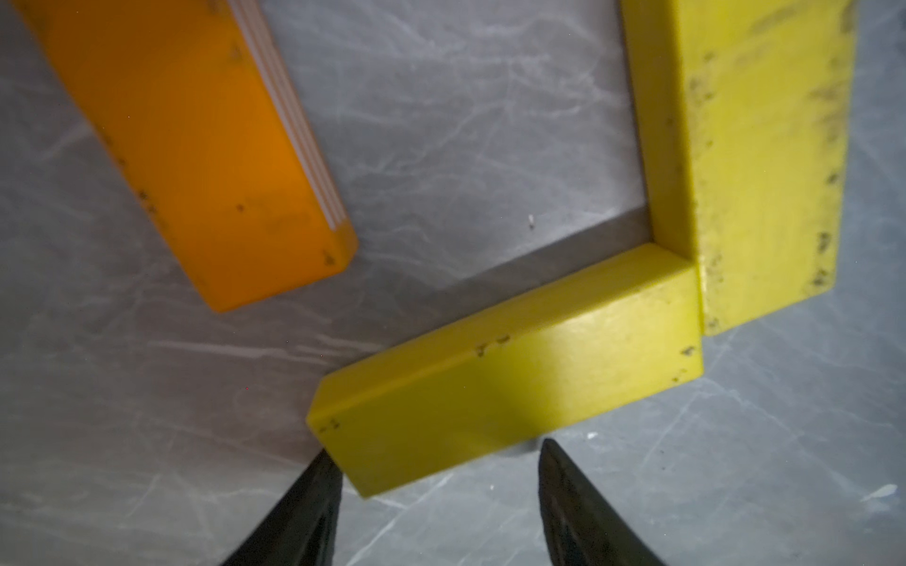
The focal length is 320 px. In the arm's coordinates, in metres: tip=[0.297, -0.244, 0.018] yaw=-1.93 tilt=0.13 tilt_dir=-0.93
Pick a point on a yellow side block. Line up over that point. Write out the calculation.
Yellow side block: pixel (756, 161)
Going straight down, the gripper lands at: (442, 449)
Offset right in the image ≈ 0.057 m
Offset up in the image ≈ 0.079 m
Image right, in the arm's axes = (cos(yaw), sin(yaw)) = (cos(-1.93), sin(-1.93)) = (-0.352, -0.936)
Image up, in the arm's axes = (-sin(yaw), cos(yaw)) = (0.936, -0.352)
Move = offset right * image right + offset up * image up = 0.057 * (-0.352, -0.936) + 0.079 * (0.936, -0.352) = (0.054, -0.081) m
New position = tip + move = (0.297, -0.244) + (0.054, -0.081) = (0.351, -0.325) m
Length of the move = sqrt(0.054^2 + (-0.081)^2) = 0.097 m
Lined up already (within 0.02 m)? 0.097 >= 0.02, so no
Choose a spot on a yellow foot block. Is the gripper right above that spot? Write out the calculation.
Yellow foot block: pixel (506, 378)
Going straight down, the gripper lands at: (442, 449)
Offset right in the image ≈ 0.014 m
Offset up in the image ≈ 0.035 m
Image right, in the arm's axes = (cos(yaw), sin(yaw)) = (cos(-1.93), sin(-1.93)) = (-0.352, -0.936)
Image up, in the arm's axes = (-sin(yaw), cos(yaw)) = (0.936, -0.352)
Move = offset right * image right + offset up * image up = 0.014 * (-0.352, -0.936) + 0.035 * (0.936, -0.352) = (0.028, -0.025) m
New position = tip + move = (0.297, -0.244) + (0.028, -0.025) = (0.325, -0.269) m
Length of the move = sqrt(0.028^2 + (-0.025)^2) = 0.038 m
Lined up (within 0.02 m)? 0.038 >= 0.02, so no
